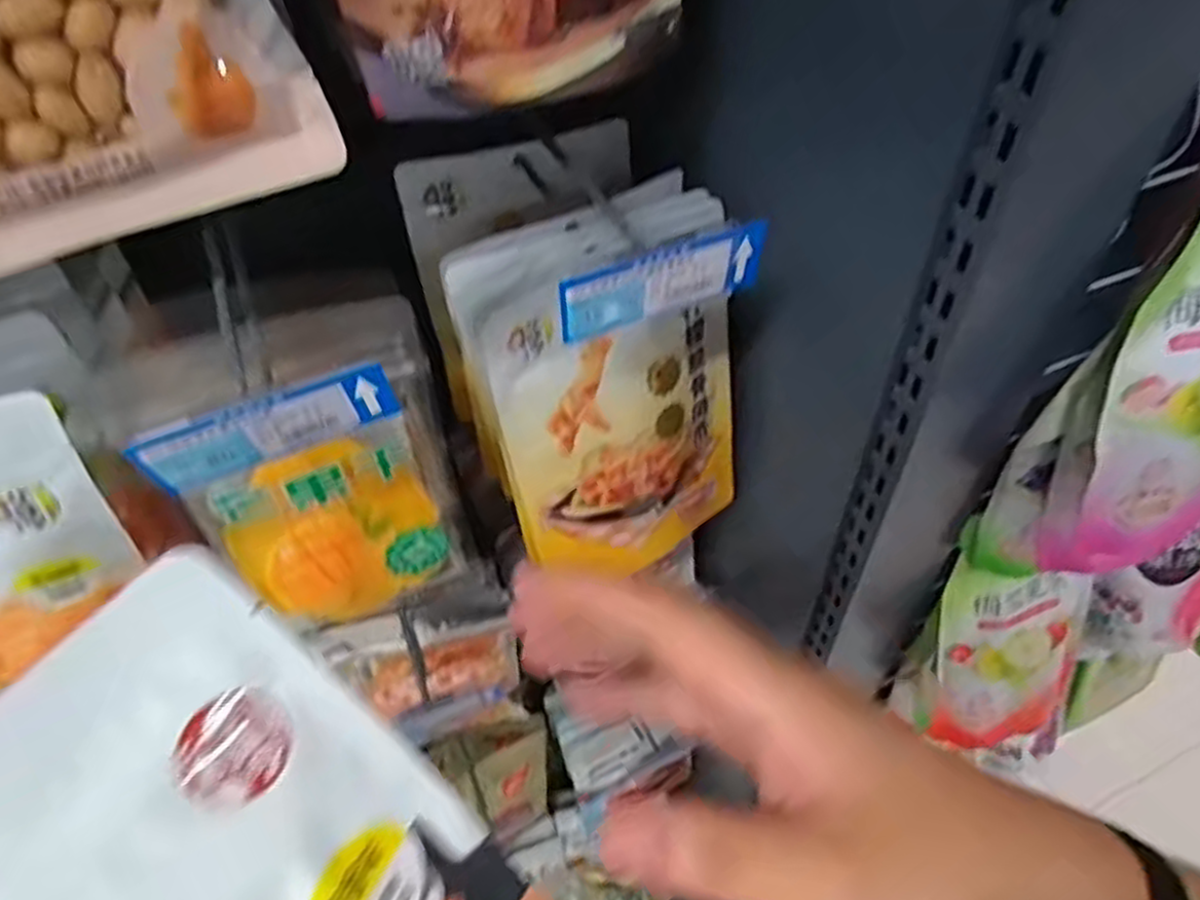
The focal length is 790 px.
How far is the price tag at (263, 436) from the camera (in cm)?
32.4
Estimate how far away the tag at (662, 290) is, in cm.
36.1
